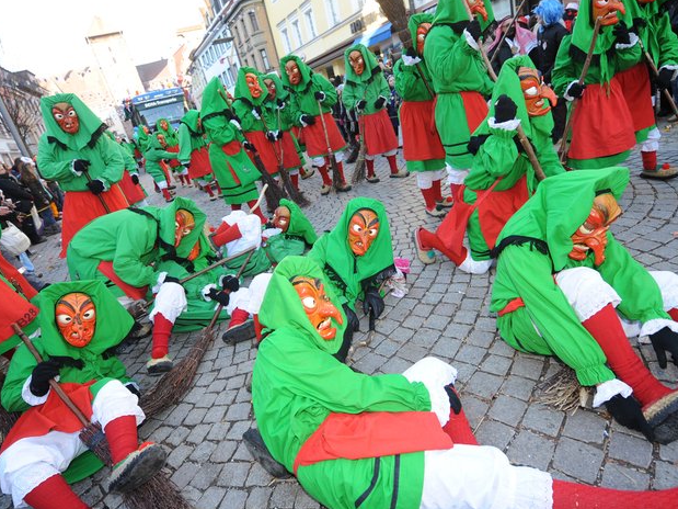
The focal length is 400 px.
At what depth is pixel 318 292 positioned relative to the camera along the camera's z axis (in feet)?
8.08

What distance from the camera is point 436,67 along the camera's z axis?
435cm

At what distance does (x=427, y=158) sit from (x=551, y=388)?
3586 millimetres

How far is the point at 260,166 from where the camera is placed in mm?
7633

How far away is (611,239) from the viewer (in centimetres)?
240

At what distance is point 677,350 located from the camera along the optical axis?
2.10 m

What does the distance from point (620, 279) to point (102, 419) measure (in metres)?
3.41

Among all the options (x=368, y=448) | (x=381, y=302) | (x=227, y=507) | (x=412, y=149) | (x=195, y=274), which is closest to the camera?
(x=368, y=448)

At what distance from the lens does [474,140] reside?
3.64 metres

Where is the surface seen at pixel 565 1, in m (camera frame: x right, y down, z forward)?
(6.65, -7.43, 11.40)

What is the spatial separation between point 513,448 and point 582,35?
4.28 meters

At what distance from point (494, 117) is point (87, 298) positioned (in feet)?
11.8

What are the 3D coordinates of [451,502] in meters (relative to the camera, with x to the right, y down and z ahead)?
(0.50, 1.09, 1.78)

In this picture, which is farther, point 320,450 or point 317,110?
point 317,110

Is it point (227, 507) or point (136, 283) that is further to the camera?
point (136, 283)

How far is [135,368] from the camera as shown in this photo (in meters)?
4.28

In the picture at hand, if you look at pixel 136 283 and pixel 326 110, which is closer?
pixel 136 283

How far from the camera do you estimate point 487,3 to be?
4.40 metres

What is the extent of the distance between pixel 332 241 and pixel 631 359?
2.37 m

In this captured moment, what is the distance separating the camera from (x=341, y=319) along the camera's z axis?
2.63 meters

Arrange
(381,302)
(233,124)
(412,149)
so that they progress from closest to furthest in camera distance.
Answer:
(381,302)
(412,149)
(233,124)

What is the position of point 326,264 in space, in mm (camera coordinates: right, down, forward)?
(-115, 91, 3697)

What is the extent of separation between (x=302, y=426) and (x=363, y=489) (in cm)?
40
